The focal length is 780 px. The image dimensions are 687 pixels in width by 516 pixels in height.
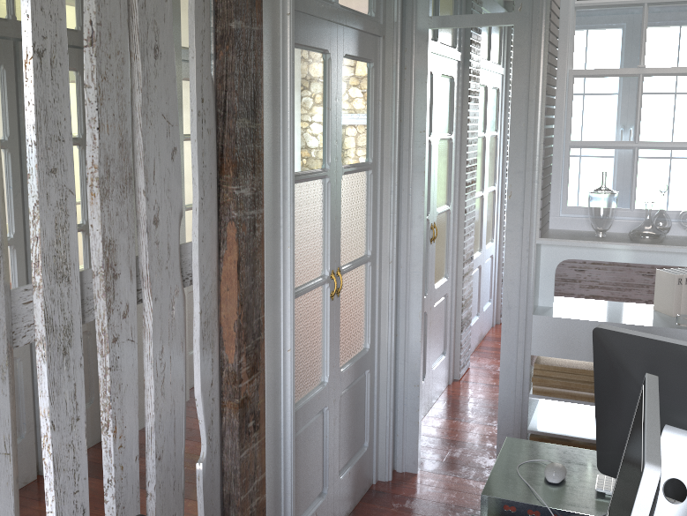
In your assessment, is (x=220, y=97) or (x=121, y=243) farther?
(x=220, y=97)

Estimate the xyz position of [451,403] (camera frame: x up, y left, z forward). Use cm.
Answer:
(-90, -66, 487)

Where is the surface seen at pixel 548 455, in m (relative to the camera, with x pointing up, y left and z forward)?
(-0.59, -0.61, 2.38)

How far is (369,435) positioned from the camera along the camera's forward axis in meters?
3.68

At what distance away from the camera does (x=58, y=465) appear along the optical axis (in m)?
1.64

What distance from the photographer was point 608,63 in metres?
3.62

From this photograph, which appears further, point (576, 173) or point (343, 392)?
point (576, 173)

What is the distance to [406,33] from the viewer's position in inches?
140

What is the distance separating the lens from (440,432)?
441 centimetres

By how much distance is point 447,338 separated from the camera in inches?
200

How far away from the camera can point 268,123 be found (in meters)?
2.35

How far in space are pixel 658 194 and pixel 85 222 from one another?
109 inches

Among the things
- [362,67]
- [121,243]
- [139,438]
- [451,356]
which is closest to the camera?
[121,243]

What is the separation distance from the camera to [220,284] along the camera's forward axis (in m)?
2.26

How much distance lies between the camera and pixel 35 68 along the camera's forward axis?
1488 mm

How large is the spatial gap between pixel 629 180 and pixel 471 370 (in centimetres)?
220

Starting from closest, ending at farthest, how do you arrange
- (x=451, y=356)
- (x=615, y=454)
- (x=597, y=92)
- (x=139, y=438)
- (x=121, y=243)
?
(x=121, y=243)
(x=615, y=454)
(x=597, y=92)
(x=139, y=438)
(x=451, y=356)

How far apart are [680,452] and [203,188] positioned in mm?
1349

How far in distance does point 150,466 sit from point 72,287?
0.59 meters

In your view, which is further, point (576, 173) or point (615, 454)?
point (576, 173)

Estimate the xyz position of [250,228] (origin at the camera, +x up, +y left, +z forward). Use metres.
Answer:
(0.09, 0.28, 2.29)

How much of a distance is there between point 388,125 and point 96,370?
2.02 meters

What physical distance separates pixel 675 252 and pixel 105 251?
2.66 m
